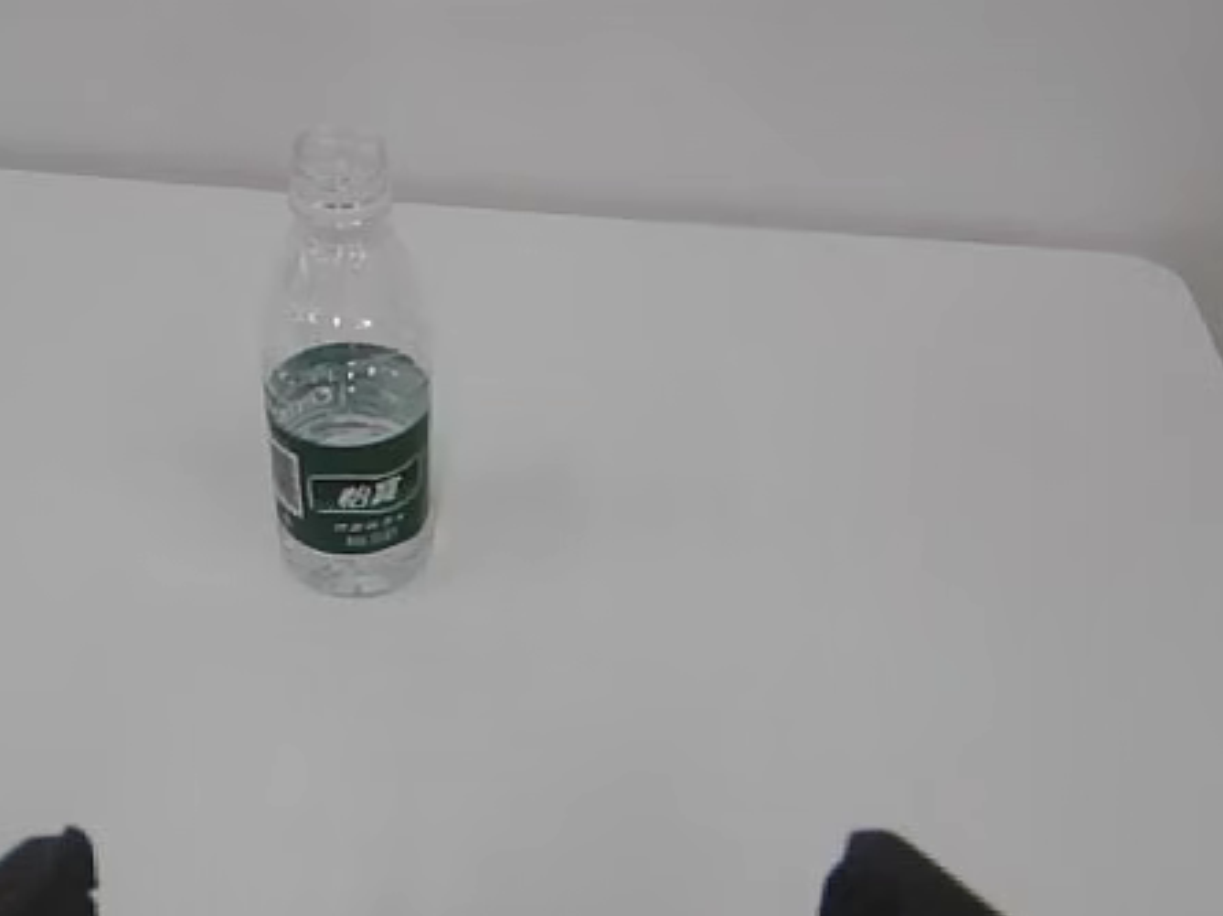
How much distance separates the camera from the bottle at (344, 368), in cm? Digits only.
45.5
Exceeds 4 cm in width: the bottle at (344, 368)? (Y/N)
Y.
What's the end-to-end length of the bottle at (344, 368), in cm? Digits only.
17.3
